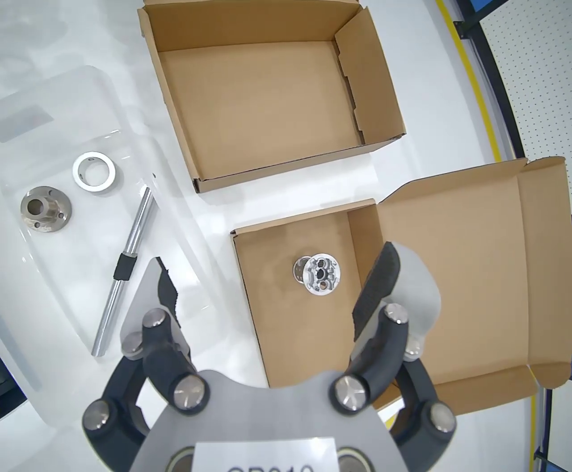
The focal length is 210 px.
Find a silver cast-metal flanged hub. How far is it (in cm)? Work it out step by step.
Pixel: (316, 272)
Edges: (314, 255), (320, 295)
Size in pixels = √((320 − 314)² + (295 − 255)²) = 40 px
True size ≈ 5.3 cm
Distance = focal length × true size ÷ size in pixels = 210 × 5.3 ÷ 40 = 27.8 cm
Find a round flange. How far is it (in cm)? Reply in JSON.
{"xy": [56, 213], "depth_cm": 24.0}
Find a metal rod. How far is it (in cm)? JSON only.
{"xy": [110, 312], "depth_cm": 26.6}
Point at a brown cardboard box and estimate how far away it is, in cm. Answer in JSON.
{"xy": [269, 87], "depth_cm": 32.3}
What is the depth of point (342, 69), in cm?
36.1
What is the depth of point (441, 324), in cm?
30.5
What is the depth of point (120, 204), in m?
0.27
